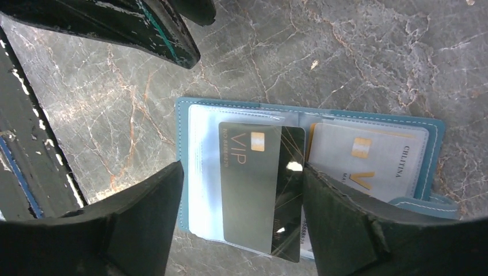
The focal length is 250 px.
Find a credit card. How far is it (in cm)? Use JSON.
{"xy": [370, 158], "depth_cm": 13.8}
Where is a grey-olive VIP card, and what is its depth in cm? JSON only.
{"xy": [261, 148], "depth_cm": 14.3}
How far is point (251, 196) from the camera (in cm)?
15.3
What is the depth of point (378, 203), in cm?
8.4
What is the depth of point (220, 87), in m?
0.164
